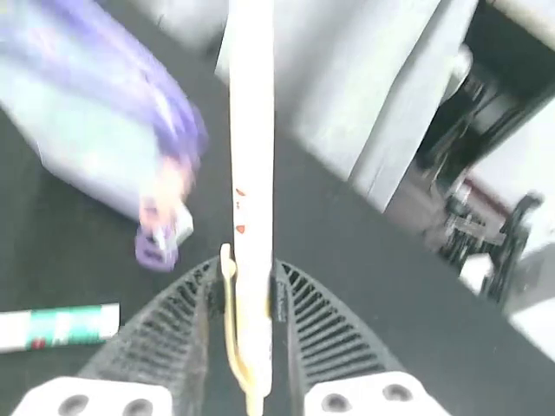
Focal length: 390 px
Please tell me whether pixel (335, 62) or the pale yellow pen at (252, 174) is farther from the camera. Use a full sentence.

Ranking pixel (335, 62) and the pale yellow pen at (252, 174) by depth, the farther comes out as pixel (335, 62).

